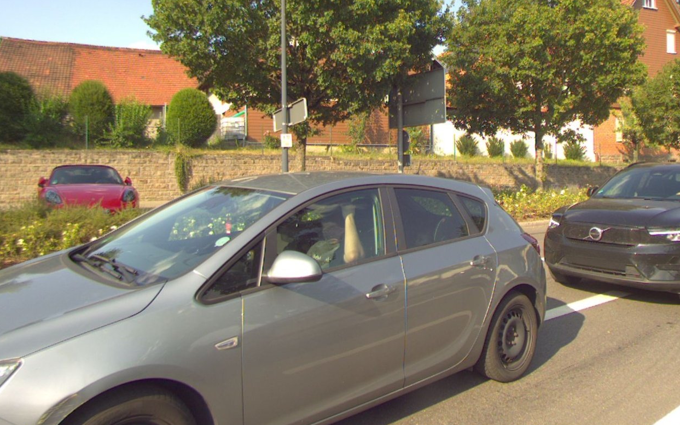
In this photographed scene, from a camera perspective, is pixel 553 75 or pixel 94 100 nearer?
pixel 553 75

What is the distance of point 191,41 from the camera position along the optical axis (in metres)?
12.2

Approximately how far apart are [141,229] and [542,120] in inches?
702

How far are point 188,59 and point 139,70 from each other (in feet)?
99.1

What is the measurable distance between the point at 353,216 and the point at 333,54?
914cm

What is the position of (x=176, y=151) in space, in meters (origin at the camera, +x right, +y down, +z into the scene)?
(-6.33, -2.31, 21.25)

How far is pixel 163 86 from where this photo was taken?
38.9 metres

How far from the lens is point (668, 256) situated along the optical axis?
226 inches

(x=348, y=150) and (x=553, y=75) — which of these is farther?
(x=348, y=150)

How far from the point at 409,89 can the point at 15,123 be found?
1485 cm

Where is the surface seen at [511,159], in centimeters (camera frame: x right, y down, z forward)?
(892, -266, 2788)

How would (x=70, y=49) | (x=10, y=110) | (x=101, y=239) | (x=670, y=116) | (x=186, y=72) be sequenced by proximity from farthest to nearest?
1. (x=70, y=49)
2. (x=670, y=116)
3. (x=10, y=110)
4. (x=186, y=72)
5. (x=101, y=239)

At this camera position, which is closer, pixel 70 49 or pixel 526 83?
pixel 526 83

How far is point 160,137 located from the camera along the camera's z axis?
23.3 metres

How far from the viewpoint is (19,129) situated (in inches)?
807

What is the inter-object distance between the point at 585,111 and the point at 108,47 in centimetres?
3602

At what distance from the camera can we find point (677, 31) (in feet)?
117

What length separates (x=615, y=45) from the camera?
1615 cm

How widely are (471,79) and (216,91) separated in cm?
890

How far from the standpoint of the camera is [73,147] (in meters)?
21.1

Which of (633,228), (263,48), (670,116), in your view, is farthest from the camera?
(670,116)

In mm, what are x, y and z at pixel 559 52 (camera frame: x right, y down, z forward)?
(7028, -4929, 16830)

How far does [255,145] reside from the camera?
25.7 m
